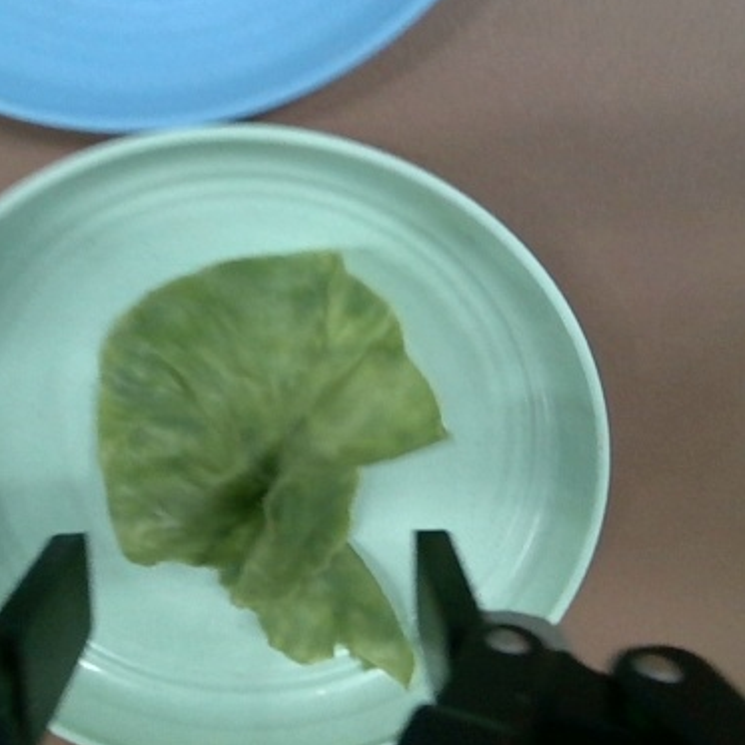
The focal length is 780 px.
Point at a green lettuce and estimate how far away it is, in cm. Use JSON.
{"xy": [262, 378], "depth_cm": 20.5}
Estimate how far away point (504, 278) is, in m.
0.19
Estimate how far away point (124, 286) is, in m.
0.20
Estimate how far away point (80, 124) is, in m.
0.18
